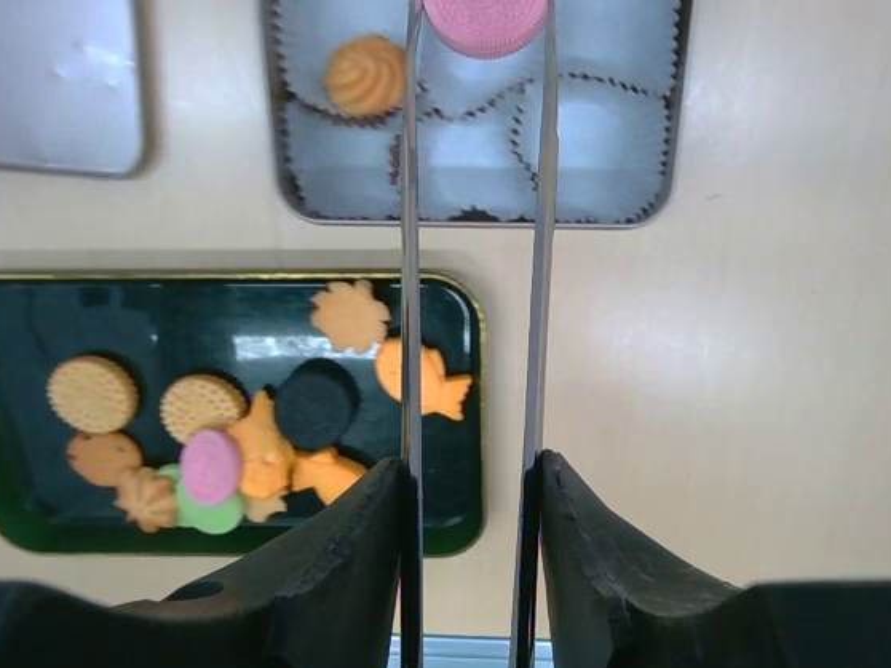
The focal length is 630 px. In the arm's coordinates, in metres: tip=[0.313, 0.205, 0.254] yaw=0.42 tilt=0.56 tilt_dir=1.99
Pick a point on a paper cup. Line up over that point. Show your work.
Paper cup: at (340, 160)
Where the gripper would land: (485, 303)
Gap right in the picture ~ -0.069 m
Gap up in the picture ~ 0.077 m
Picture right, in the arm's axes = (cos(yaw), sin(yaw)) = (cos(0.42), sin(0.42)) = (0.913, 0.408)
Picture up, in the arm's axes = (-sin(yaw), cos(yaw)) = (-0.408, 0.913)
Move = gap right * picture right + gap up * picture up = -0.069 * (0.913, 0.408) + 0.077 * (-0.408, 0.913) = (-0.094, 0.042) m
Target = tip + move = (0.313, 0.205) + (-0.094, 0.042) = (0.219, 0.247) m
Distance to move = sqrt((-0.094)**2 + 0.042**2) = 0.103 m
Lined up before moving (within 0.02 m)? 0.103 >= 0.02, so no
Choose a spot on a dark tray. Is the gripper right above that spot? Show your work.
Dark tray: at (241, 326)
Where the gripper would land: (485, 303)
Gap right in the picture ~ -0.141 m
Gap up in the picture ~ -0.012 m
Picture right, in the arm's axes = (cos(yaw), sin(yaw)) = (cos(0.42), sin(0.42)) = (0.913, 0.408)
Picture up, in the arm's axes = (-sin(yaw), cos(yaw)) = (-0.408, 0.913)
Move = gap right * picture right + gap up * picture up = -0.141 * (0.913, 0.408) + (-0.012) * (-0.408, 0.913) = (-0.124, -0.068) m
Target = tip + move = (0.313, 0.205) + (-0.124, -0.068) = (0.189, 0.137) m
Distance to move = sqrt((-0.124)**2 + (-0.068)**2) = 0.141 m
Lined up (within 0.02 m)? 0.141 >= 0.02, so no
